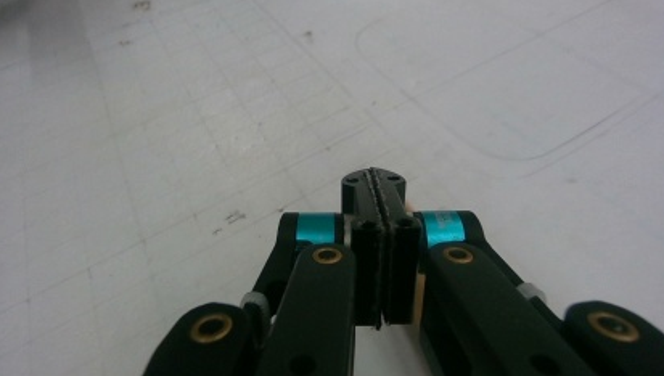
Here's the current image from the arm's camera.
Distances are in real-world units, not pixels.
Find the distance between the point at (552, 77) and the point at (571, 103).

2.1 centimeters

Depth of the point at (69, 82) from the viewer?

23.1 centimeters

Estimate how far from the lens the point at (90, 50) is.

25.3 centimeters

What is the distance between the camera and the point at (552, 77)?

18.9 centimeters

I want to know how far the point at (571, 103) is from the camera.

17.6 centimeters

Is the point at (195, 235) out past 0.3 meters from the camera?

No

